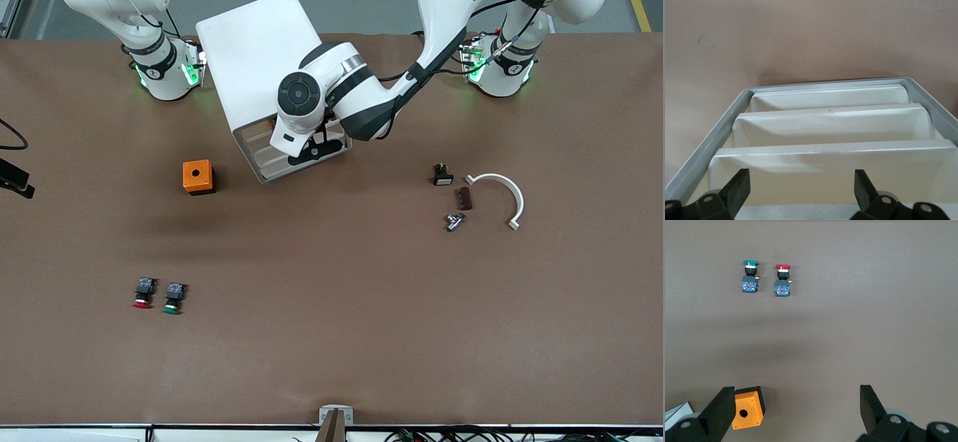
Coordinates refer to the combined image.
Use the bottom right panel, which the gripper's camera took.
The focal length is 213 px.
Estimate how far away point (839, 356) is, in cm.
58.1
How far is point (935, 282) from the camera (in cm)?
55.4
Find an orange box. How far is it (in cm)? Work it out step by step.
Location: (748, 407)
Opposite edges: (743, 389), (750, 427)
Size in the image = sqrt((750 - 743)^2 + (427 - 389)^2) = 39 px
Physical size ≈ 9.8 cm
Depth = focal length * physical size / size in the image = 213 * 9.8 / 39 = 53.5 cm
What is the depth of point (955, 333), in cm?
56.9
